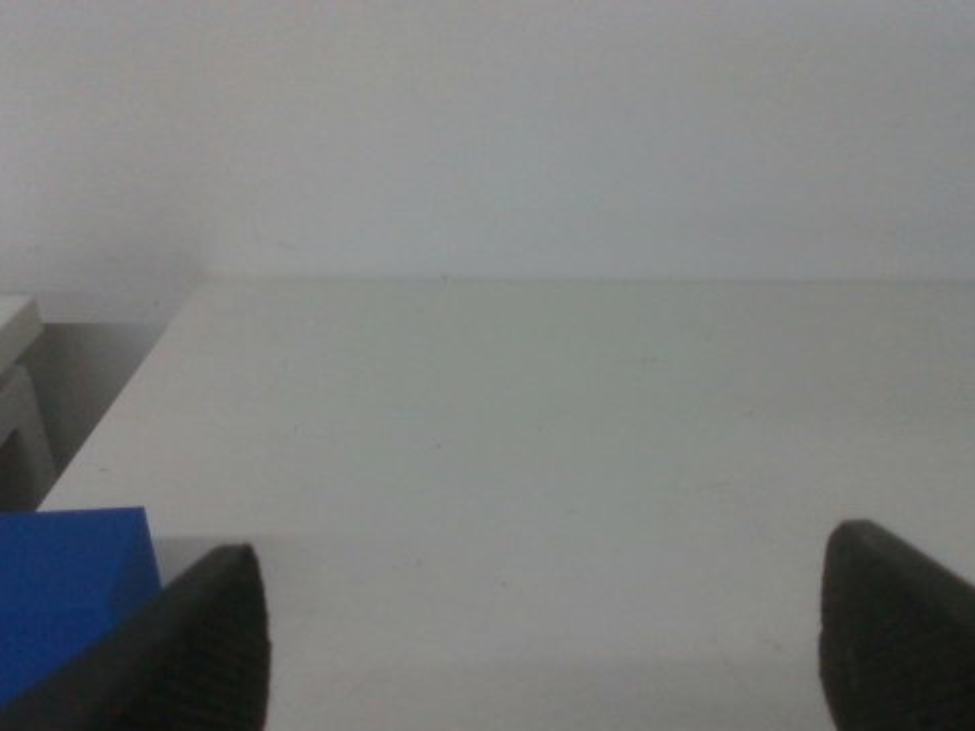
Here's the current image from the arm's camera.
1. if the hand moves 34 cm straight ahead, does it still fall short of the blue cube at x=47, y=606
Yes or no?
No.
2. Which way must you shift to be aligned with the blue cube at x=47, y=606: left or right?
That's left.
